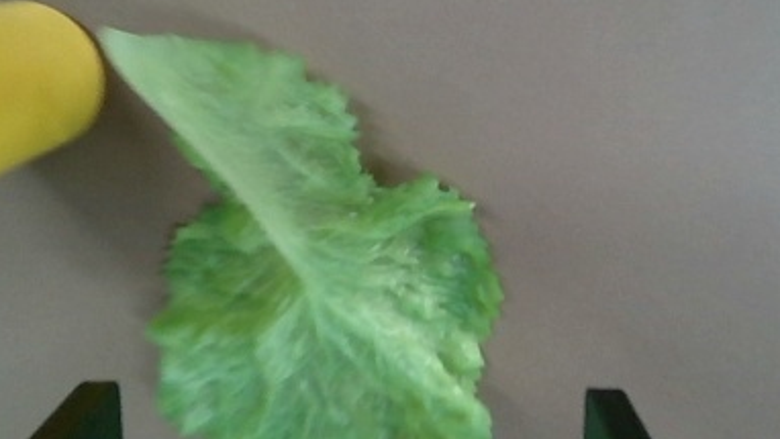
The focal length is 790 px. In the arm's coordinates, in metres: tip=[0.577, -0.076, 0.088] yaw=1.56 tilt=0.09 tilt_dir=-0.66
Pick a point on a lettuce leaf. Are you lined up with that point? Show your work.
Lettuce leaf: pixel (321, 327)
Where the gripper would land: (387, 263)
Offset right in the picture ~ -0.021 m
Offset up in the picture ~ -0.019 m
Picture right, in the arm's axes = (cos(yaw), sin(yaw)) = (cos(1.56), sin(1.56)) = (0.011, 1.000)
Picture up, in the arm's axes = (-sin(yaw), cos(yaw)) = (-1.000, 0.011)
Move = offset right * picture right + offset up * picture up = -0.021 * (0.011, 1.000) + (-0.019) * (-1.000, 0.011) = (0.019, -0.021) m
New position = tip + move = (0.577, -0.076) + (0.019, -0.021) = (0.596, -0.097) m
Distance to move = sqrt(0.019**2 + (-0.021)**2) = 0.028 m
Lined up (within 0.02 m)? 0.028 >= 0.02, so no
